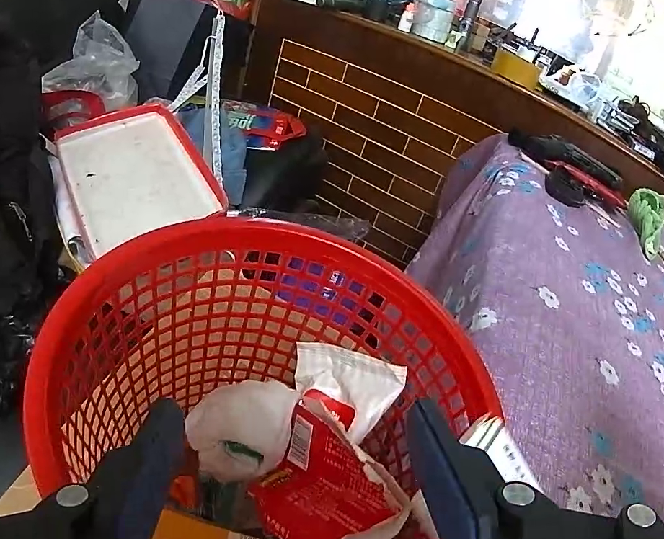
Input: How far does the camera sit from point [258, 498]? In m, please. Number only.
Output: 0.216
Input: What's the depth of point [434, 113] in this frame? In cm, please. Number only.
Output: 92.6
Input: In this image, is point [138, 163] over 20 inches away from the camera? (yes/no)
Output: Yes
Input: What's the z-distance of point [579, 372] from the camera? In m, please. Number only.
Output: 0.290
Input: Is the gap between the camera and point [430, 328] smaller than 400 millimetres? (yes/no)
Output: Yes
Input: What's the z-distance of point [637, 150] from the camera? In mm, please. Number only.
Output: 785
